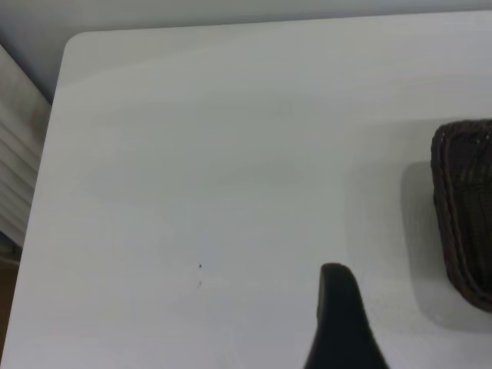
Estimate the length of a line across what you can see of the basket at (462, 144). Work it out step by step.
Physical size ≈ 16.9 cm
Edges: (461, 121), (461, 294)
Apparent size = 294 - 121 = 173 px
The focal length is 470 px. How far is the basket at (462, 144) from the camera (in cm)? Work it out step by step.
Depth = focal length × physical size / apparent size = 470 × 16.9 / 173 = 45.9 cm
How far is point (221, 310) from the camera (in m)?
0.493
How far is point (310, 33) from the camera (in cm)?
68.2
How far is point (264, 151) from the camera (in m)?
0.587
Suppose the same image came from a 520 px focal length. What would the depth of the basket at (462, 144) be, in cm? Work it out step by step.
Depth = focal length × physical size / apparent size = 520 × 16.9 / 173 = 50.8 cm
